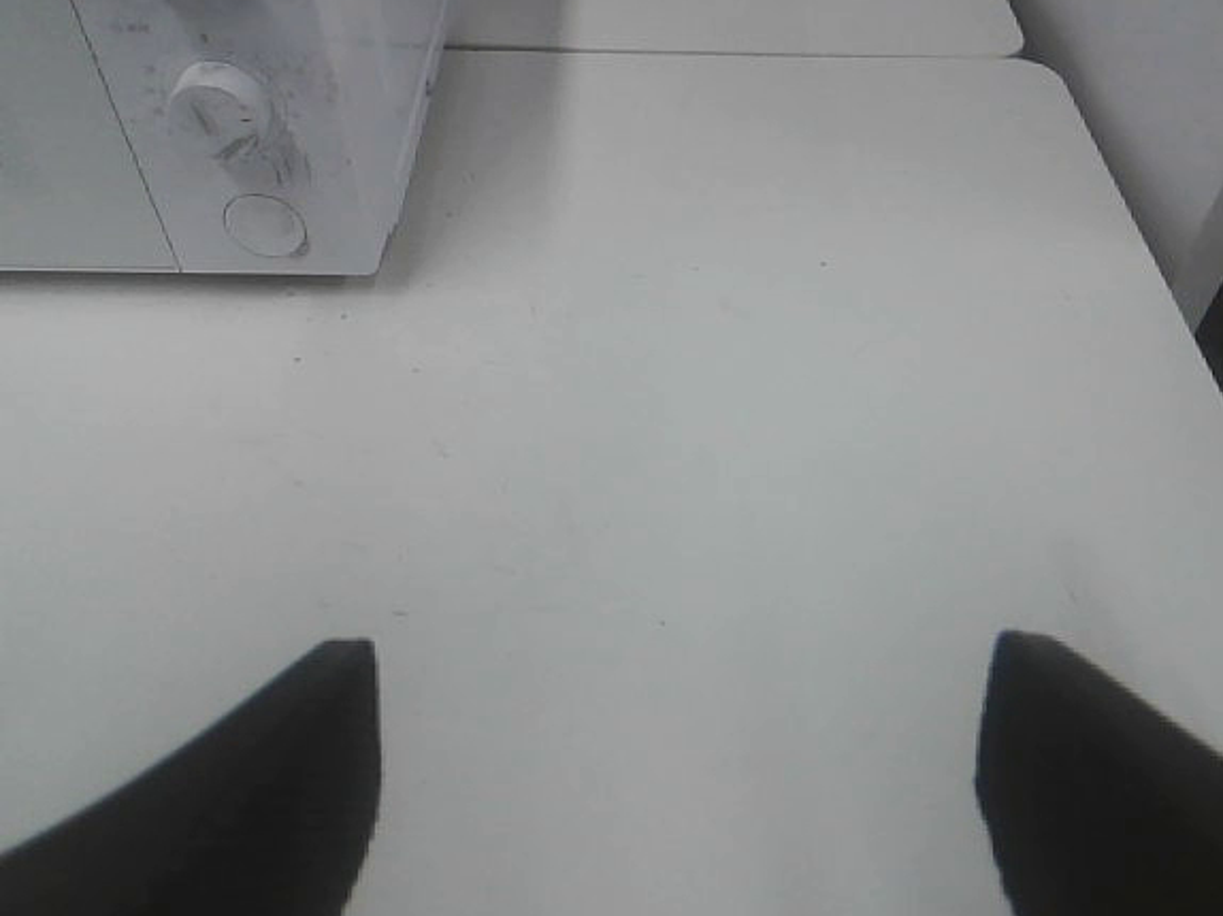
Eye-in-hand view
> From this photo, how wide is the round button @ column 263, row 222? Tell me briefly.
1.4 inches or so.
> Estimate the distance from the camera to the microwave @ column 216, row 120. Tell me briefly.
It's about 17.0 inches away.
